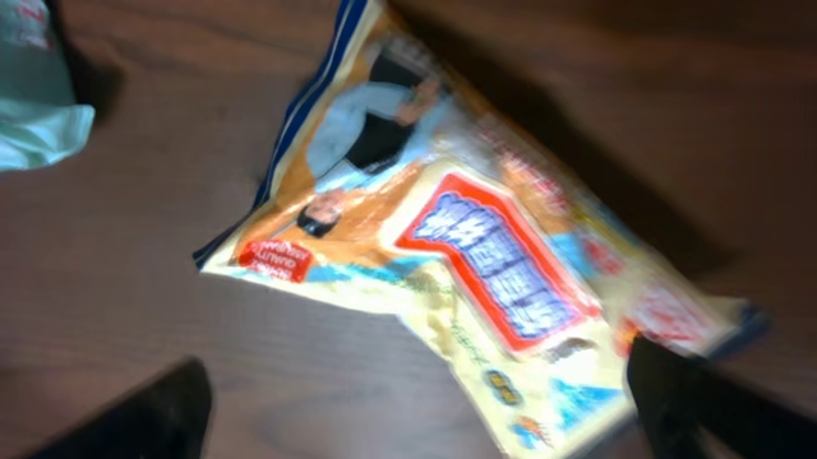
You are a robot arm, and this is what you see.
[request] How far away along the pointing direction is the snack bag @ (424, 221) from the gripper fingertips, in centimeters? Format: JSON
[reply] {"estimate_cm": 8}
